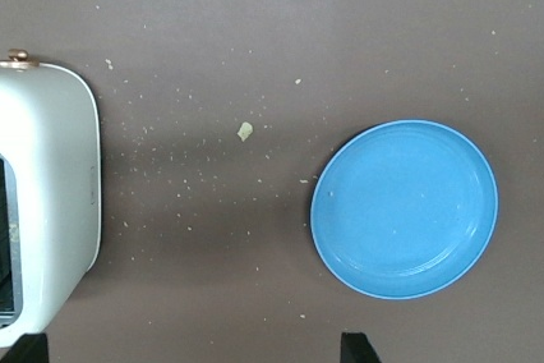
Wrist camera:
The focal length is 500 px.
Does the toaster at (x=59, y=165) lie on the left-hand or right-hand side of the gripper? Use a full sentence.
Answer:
With the gripper as reference, the toaster at (x=59, y=165) sits to the left.
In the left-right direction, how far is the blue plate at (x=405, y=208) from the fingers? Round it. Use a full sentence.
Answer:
For the fingers to line up with the blue plate at (x=405, y=208), the hand should shift 20 centimetres to the right.
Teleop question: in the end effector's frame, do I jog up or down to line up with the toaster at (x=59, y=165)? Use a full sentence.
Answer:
In the end effector's frame, the vertical direction toward the toaster at (x=59, y=165) is up.
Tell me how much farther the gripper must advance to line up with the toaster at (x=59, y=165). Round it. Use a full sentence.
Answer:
Along the tool axis, the toaster at (x=59, y=165) sits beyond the tool tip by 24 centimetres.
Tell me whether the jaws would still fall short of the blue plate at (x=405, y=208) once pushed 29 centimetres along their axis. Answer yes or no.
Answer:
Yes
